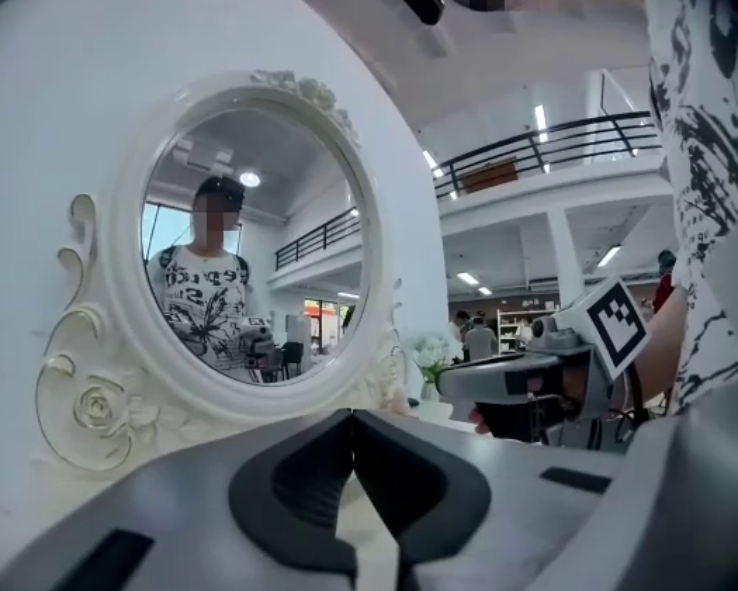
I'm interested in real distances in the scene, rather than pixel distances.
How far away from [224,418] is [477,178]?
3833mm

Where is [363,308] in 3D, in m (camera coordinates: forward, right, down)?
(0.472, -0.012, 0.030)

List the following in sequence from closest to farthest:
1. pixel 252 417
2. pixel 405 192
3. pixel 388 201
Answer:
pixel 252 417 → pixel 388 201 → pixel 405 192

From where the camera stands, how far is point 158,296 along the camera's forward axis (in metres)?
0.184

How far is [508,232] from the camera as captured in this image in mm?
2858

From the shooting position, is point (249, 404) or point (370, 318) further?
point (370, 318)

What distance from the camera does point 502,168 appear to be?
2.675 metres

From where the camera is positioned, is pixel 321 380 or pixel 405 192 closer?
pixel 321 380

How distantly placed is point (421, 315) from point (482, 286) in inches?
200.78

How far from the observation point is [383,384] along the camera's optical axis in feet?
1.482

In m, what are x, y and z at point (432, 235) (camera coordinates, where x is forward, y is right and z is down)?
(0.981, 0.301, -0.285)

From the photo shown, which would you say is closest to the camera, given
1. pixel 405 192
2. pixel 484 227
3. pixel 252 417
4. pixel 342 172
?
pixel 252 417

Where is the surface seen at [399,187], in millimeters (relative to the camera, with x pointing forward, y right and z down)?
(718, 113, -385)

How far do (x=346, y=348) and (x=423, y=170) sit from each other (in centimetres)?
110.1

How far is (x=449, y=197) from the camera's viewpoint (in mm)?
3103

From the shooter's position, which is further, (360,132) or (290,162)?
(360,132)

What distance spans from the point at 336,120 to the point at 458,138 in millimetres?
3788

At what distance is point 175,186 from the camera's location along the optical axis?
0.703 ft

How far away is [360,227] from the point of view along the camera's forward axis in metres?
0.521

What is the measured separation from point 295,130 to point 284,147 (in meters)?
0.061

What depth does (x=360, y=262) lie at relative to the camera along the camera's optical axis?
51.4 centimetres

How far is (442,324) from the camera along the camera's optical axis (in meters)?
0.910

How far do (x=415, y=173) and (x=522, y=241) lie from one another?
10.163 feet
